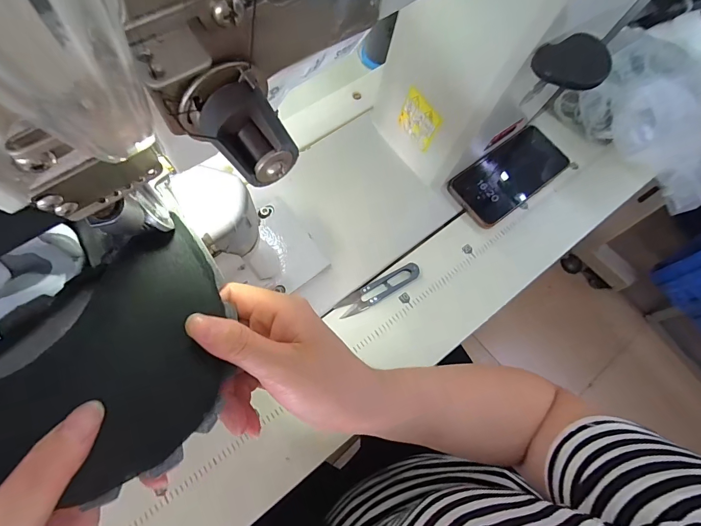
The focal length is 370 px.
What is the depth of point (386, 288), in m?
0.411
